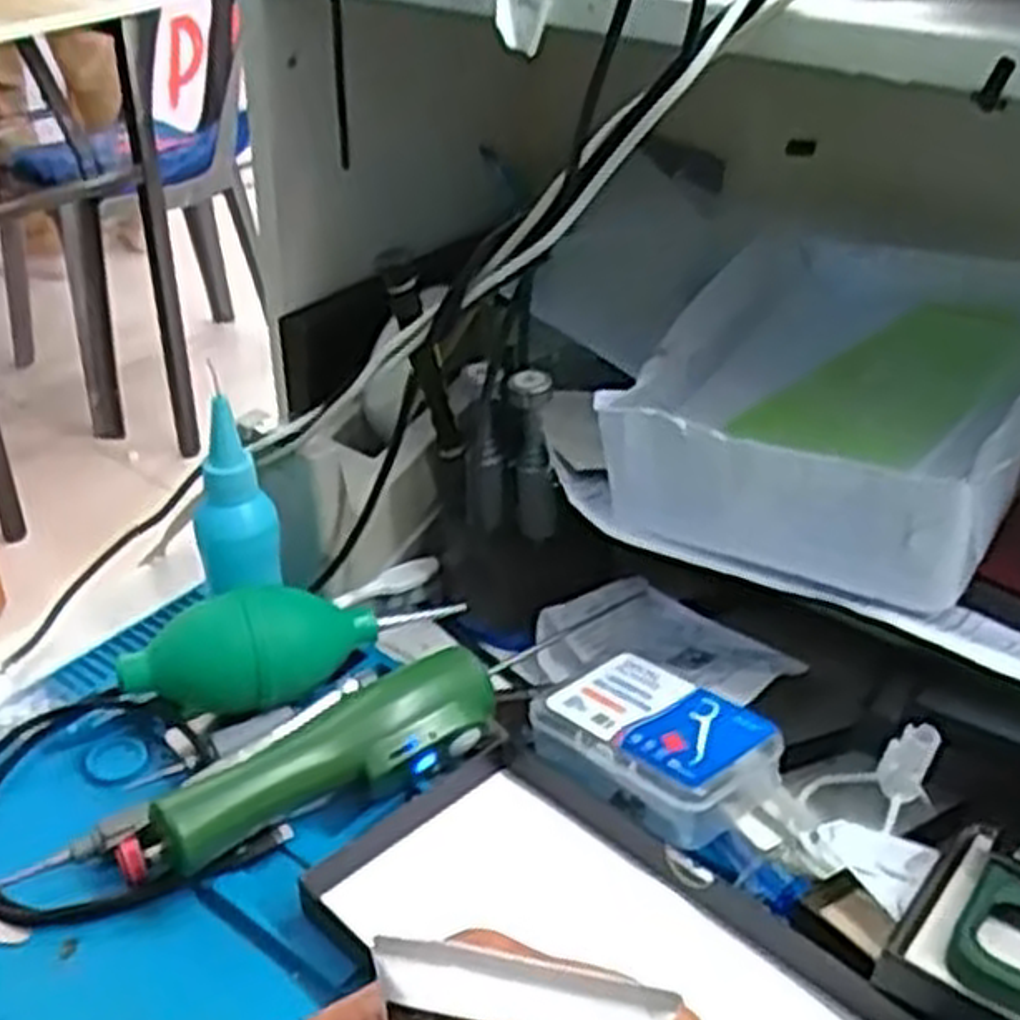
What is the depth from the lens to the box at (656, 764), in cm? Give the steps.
Edge pixels: (571, 681), (751, 811)
True span parallel to the image plane ≈ 8.3 cm
Apparent span = √((751 − 571)² + (811 − 681)²) = 222 px
Focal length ≈ 1210 px
Distance from the camera = focal length × true span / apparent span = 1210 × 8.3 / 222 = 45.2 cm
